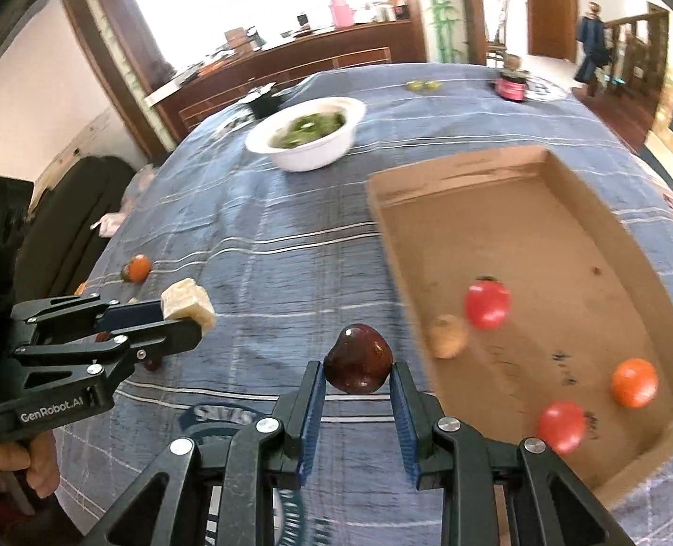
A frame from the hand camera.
depth of point 363,140: 369 millimetres.
point 489,392 vs point 196,213 farther: Point 196,213.
point 396,246 camera range: 245 millimetres.
sensor-to-point 441,465 distance: 62 millimetres.
d(point 364,289, point 489,392): 122 millimetres.
